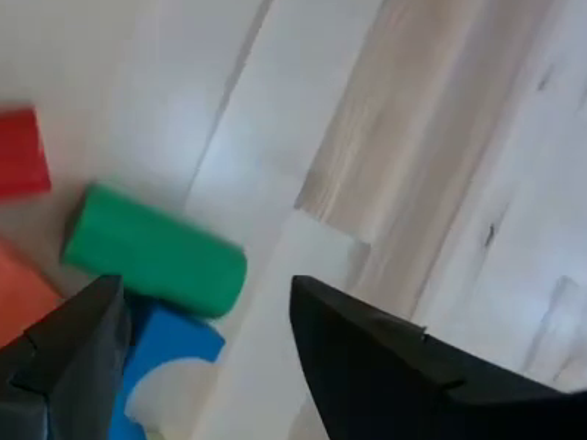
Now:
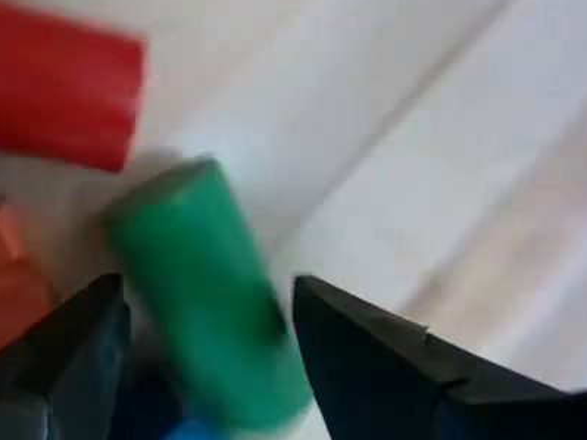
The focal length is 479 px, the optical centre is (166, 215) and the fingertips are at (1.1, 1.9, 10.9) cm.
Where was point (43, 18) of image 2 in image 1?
out of view
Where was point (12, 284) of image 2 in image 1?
[16, 281]
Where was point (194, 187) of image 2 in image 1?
[95, 210]
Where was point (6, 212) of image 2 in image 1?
out of view
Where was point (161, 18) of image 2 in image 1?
[41, 77]
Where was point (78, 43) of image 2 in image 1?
out of view
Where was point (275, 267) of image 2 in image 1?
[186, 215]
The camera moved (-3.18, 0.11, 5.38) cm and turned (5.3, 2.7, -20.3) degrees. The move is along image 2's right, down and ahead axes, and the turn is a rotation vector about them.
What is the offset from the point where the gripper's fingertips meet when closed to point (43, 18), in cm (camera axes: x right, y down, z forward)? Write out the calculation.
Match in image 1: out of view, so can't triangulate
Estimated depth ≈ 9.1 cm
Right of the camera = (x − centre x) × depth / focal length = (43 − 166) × 9.1 / 479 = -2.3 cm
Down from the camera = (y − centre y) × depth / focal length = (18 − 215) × 9.1 / 479 = -3.7 cm
From the fingertips = (right, down, depth) − fingertips = (-2.3, -3.7, 9.1) − (1.1, 1.9, 10.9) = (-3.4, -5.6, -1.8) cm
Between the fingers? no
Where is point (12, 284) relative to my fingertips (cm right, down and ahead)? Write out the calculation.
Match in image 1: (16, 281)
Lens distortion: small
Without the rotation = (16, 281) rotated by (-5.3, -2.7, 20.3) degrees = (-33, 265)
Parallax in x = -33 − 12 = -45 px
Pixels from centre = -33 − 166 = -199 px
Depth = (focal length × move right − pixels from centre × move ahead) / parallax = (479 × (-3.18) − (-199) × 5.38) / (-45) = (-1523.22 − (-1070.62)) / (-45) = -452.6 / (-45) = 10.1 cm
Right of the camera = (x − centre x) × depth / focal length = (12 − 166) × 10.1 / 479 = -3.2 cm
Down from the camera = (y − centre y) × depth / focal length = (284 − 215) × 10.1 / 479 = 1.5 cm
From the fingertips = (right, down, depth) − fingertips = (-3.2, 1.5, 10.1) − (1.1, 1.9, 10.9) = (-4.3, -0.4, -0.8) cm
Between the fingers? maybe
